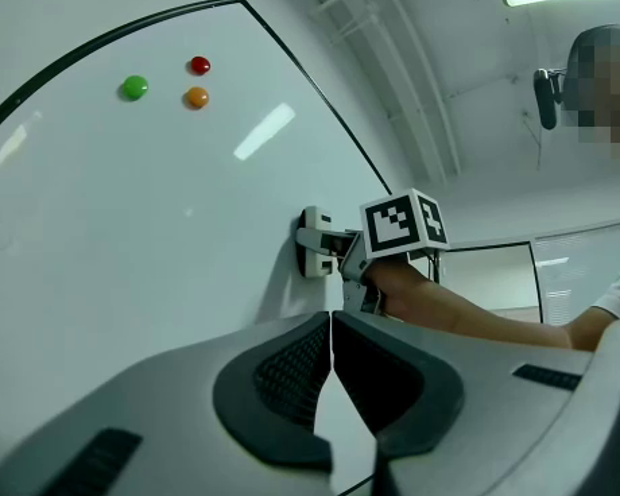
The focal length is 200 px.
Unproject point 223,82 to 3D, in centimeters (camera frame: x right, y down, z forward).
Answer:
(-13.7, -24.4, 23.6)

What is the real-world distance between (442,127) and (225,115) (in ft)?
8.395

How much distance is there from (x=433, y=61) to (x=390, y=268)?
2353 mm

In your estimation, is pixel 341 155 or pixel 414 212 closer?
pixel 414 212

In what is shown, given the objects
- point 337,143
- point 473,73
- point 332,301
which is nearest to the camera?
point 332,301

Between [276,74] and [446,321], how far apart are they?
483 mm

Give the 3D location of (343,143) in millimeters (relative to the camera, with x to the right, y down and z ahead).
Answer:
(80, -257, 456)

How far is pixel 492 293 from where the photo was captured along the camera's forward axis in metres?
2.327

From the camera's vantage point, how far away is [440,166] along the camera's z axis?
6.338 ft

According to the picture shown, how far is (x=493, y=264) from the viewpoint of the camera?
6.198 feet

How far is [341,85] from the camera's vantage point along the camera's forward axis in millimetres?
1189

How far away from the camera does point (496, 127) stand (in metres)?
1.546

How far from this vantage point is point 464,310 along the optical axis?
18.2 cm

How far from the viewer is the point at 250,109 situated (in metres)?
0.272

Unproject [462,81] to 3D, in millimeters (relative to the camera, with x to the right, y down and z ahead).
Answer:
(1545, -1640, 1311)

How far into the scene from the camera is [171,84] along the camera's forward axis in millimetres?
186

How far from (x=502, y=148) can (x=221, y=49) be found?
307.0 centimetres

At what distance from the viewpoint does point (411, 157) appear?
90.96 inches

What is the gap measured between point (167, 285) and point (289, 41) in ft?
4.335

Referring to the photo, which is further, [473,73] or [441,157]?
[441,157]

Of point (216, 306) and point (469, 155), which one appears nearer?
point (216, 306)

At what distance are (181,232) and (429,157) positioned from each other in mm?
2607

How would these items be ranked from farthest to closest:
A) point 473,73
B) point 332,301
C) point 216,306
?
point 473,73, point 332,301, point 216,306
